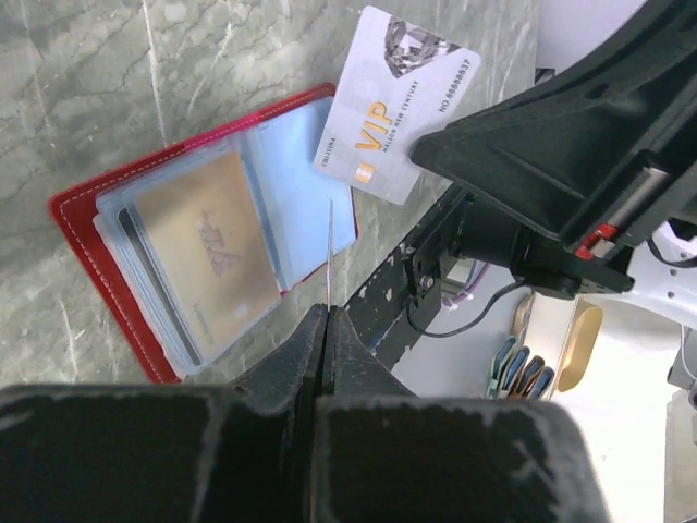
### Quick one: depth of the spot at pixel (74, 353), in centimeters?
About 17.0 centimeters.

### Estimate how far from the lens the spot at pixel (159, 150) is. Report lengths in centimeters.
Looks like 17.6 centimeters.

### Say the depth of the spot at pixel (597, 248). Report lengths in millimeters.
The depth is 190 millimeters.

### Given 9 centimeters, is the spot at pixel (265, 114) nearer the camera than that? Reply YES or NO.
NO.

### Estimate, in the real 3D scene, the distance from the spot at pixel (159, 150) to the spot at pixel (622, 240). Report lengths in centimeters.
Close to 20.0 centimeters.

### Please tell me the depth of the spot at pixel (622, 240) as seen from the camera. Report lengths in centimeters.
Around 18.3 centimeters.

